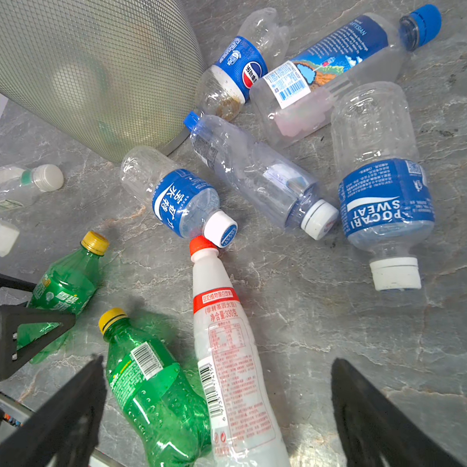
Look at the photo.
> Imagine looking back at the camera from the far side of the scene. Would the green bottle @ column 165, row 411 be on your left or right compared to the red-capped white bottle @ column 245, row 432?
Right.
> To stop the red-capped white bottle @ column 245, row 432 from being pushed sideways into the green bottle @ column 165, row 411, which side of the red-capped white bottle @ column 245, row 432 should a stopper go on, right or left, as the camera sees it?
Left.
